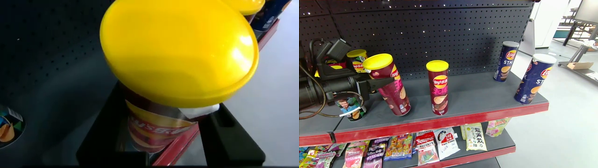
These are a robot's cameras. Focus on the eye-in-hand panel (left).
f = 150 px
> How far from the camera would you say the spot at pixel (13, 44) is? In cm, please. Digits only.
27.1
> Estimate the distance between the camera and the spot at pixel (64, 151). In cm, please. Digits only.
26.3
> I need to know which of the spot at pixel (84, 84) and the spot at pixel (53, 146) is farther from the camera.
spot at pixel (84, 84)
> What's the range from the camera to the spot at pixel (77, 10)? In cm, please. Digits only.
31.4
